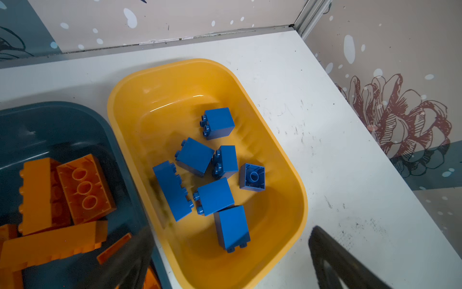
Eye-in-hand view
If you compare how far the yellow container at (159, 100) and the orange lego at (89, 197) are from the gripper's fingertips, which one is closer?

orange lego

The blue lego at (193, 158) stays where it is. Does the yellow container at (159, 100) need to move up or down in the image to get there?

down

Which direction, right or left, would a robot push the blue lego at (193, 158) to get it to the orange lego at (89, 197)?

left

